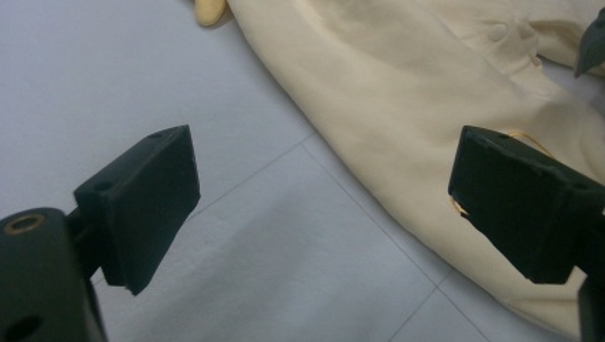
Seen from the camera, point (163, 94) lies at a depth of 169 millimeters.
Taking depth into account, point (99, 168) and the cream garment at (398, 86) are 158 millimeters apart.
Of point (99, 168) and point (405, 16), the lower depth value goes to point (99, 168).
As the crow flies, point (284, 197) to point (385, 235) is 50 millimeters.
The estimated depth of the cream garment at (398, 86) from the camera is 168 millimeters.
